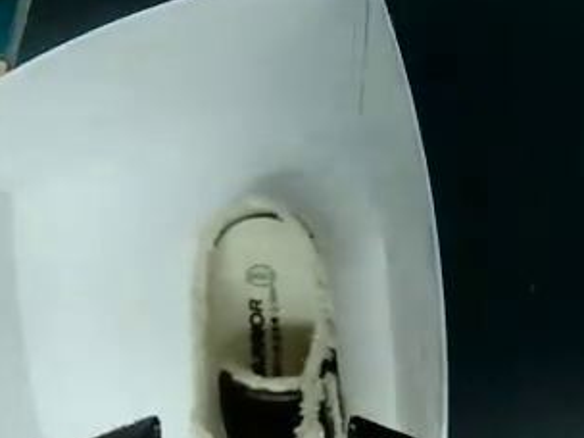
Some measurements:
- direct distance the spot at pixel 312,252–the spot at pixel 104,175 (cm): 16.9
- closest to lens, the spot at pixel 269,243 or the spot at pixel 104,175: spot at pixel 269,243
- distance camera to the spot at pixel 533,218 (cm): 23.9
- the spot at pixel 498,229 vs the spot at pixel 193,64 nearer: spot at pixel 193,64
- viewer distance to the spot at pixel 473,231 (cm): 24.3
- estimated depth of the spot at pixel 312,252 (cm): 21.3
